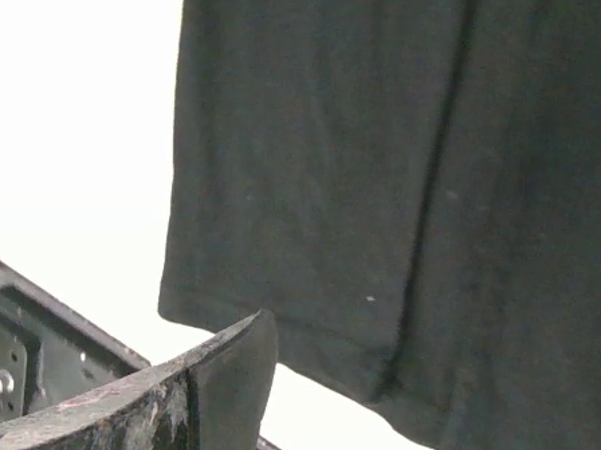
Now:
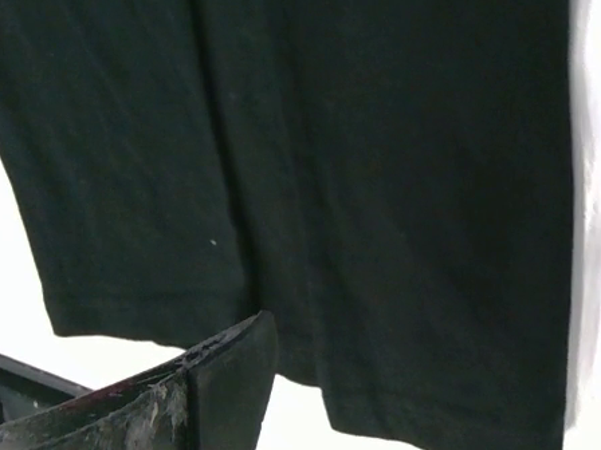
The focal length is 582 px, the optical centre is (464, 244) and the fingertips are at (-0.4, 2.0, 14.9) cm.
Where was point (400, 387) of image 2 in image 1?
out of view
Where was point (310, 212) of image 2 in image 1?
[487, 313]
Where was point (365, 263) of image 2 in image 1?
[523, 370]
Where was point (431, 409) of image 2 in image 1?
out of view
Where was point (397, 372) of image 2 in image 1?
out of view
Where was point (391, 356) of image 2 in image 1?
[514, 447]
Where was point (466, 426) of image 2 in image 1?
out of view
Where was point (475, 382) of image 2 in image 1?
out of view
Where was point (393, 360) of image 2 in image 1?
out of view
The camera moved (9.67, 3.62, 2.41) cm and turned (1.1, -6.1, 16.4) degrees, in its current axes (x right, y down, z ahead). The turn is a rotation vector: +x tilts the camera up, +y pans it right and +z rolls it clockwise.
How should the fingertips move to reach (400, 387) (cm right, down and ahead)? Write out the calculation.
In image 1: out of view, so can't triangulate
Depth by eye ~ 21.3 cm
Right of the camera = (x - centre x) * depth / focal length = (400 - 464) * 21.3 / 582 = -2.3 cm
Down from the camera = (y - centre y) * depth / focal length = (387 - 244) * 21.3 / 582 = 5.2 cm
Offset = (right, down, depth) - fingertips = (-2.3, 5.2, 21.3) - (-0.4, 2.0, 14.9) = (-1.9, 3.2, 6.4) cm
Between the fingers? no
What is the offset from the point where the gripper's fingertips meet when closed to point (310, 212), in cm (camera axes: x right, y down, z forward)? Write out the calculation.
In image 1: (487, 313)
Lens distortion: small
Without the rotation = (487, 313) rotated by (-1.1, 6.1, -16.4) degrees = (569, 307)
Shift in x = 569 - 310 = 259 px
Pixels from centre = 569 - 464 = 105 px
Depth = (focal length * move right - pixels from centre * move ahead) / shift = (582 * 9.67 - 105 * 2.41) / 259 = (5627.94 - 253.05) / 259 = 5374.89 / 259 = 20.8 cm
Right of the camera = (x - centre x) * depth / focal length = (310 - 464) * 20.8 / 582 = -5.5 cm
Down from the camera = (y - centre y) * depth / focal length = (212 - 244) * 20.8 / 582 = -1.1 cm
Offset = (right, down, depth) - fingertips = (-5.5, -1.1, 20.8) - (-0.4, 2.0, 14.9) = (-5.1, -3.1, 5.9) cm
Between the fingers? no
